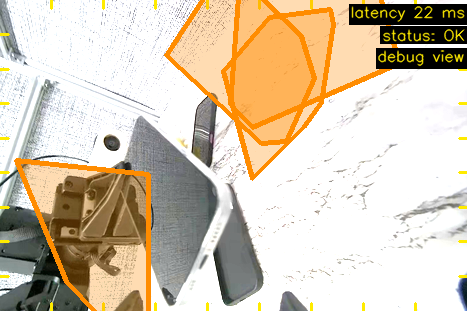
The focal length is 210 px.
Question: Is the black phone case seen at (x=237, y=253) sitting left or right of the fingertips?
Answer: right

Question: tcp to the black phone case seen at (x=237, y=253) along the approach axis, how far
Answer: ~5.9 in

